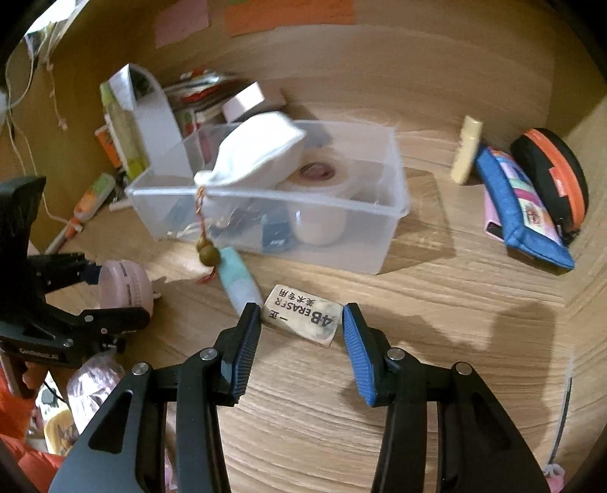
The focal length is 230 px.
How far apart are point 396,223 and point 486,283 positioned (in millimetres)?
124

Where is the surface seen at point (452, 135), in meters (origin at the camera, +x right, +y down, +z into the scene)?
(0.226, -0.172, 0.263)

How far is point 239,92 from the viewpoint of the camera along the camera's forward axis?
313mm

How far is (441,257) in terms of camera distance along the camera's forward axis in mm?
192

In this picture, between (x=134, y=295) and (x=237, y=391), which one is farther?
(x=134, y=295)

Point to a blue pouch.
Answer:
(520, 205)

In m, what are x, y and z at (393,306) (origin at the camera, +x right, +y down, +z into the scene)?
(0.072, 0.042, 0.167)

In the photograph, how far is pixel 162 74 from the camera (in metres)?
0.313

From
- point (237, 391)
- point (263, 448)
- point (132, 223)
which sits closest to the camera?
point (237, 391)

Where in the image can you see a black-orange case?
[554, 178]

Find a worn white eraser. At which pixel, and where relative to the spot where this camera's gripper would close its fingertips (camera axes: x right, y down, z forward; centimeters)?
(300, 315), offset (-0.1, -0.5, -1.5)

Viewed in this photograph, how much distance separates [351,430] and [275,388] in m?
0.057

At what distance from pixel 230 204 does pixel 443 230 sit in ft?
0.689

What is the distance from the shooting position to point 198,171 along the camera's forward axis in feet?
0.937

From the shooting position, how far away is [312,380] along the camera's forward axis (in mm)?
137

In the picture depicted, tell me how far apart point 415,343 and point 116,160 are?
0.558 meters

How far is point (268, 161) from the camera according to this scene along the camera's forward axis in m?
0.135

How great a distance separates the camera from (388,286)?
0.179 meters

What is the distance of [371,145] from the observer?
0.245 meters

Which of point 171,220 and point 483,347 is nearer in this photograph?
point 483,347
